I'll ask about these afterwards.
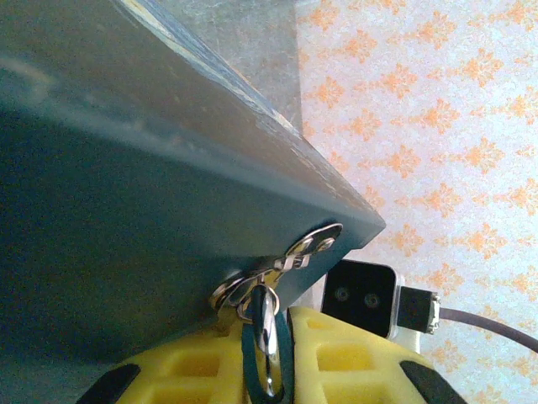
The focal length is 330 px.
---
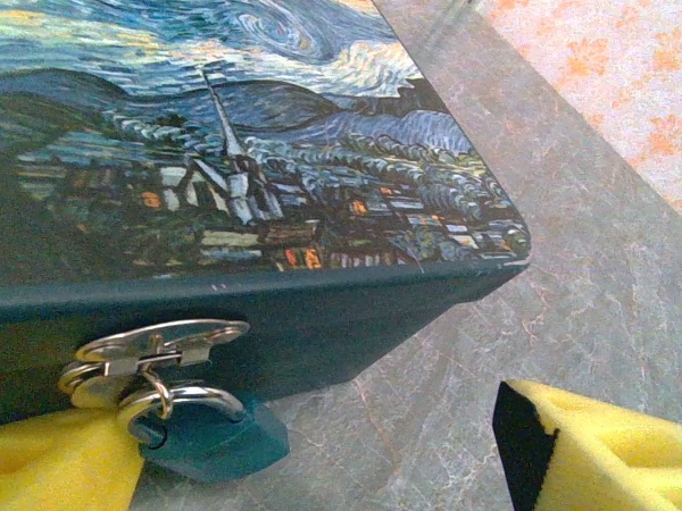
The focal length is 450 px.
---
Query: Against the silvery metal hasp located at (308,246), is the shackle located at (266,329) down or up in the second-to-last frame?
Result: down
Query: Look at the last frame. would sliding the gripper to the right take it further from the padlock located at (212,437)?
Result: yes
